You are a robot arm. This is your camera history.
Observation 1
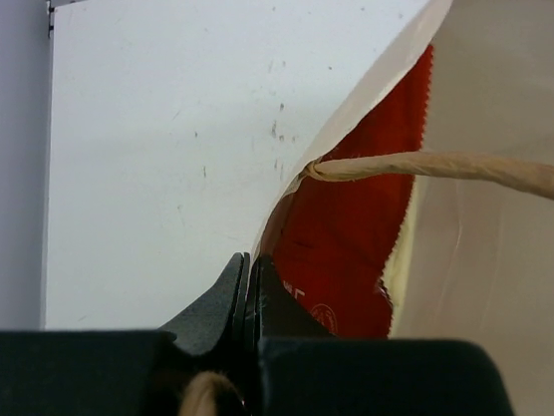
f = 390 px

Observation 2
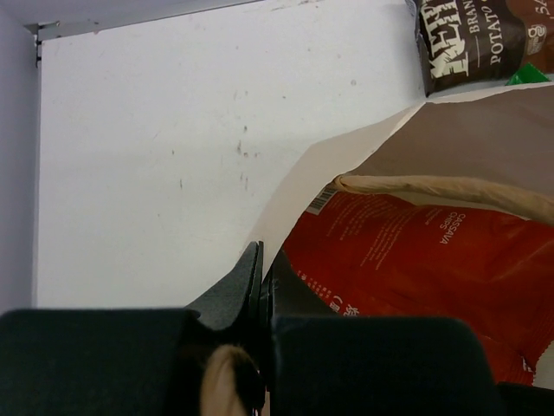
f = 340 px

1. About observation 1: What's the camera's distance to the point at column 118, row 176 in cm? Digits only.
47.7
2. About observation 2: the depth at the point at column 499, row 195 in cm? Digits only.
22.6
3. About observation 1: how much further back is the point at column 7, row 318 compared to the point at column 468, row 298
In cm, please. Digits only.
9.1
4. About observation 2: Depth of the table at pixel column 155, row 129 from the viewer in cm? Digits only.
48.4
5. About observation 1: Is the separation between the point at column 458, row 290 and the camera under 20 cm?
no
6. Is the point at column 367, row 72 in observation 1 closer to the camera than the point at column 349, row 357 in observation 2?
no
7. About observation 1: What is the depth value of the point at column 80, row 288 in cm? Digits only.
45.9
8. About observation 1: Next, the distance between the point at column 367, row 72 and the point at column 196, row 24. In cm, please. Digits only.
22.9
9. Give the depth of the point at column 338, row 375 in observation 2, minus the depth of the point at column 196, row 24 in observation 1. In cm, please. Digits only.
-46.4
